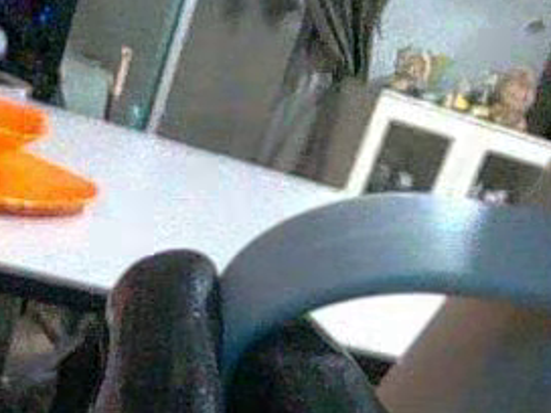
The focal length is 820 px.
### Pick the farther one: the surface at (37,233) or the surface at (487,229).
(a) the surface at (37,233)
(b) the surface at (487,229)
a

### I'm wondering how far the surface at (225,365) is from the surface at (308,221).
18mm

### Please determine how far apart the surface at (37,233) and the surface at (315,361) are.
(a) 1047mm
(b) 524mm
b

